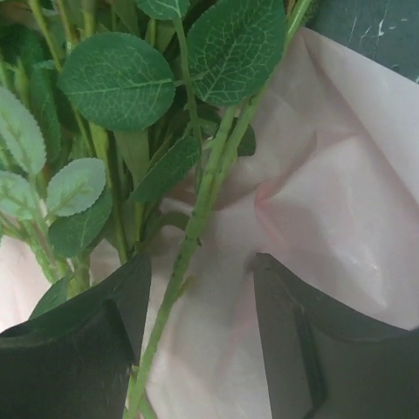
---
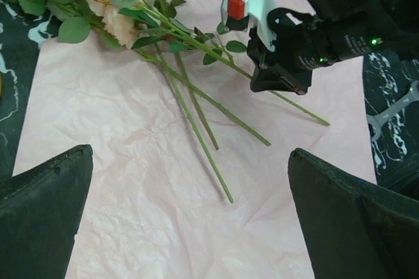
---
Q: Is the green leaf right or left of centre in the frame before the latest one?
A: left
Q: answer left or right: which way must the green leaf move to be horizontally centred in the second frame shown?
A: right
